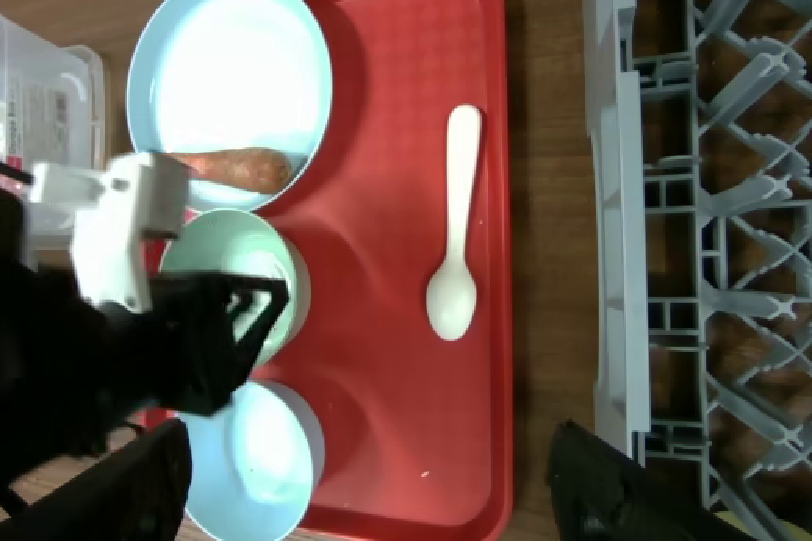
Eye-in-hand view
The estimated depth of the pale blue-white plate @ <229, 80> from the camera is 0.42 m.
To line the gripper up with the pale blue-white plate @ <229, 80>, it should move 0.12 m left and 0.03 m up.
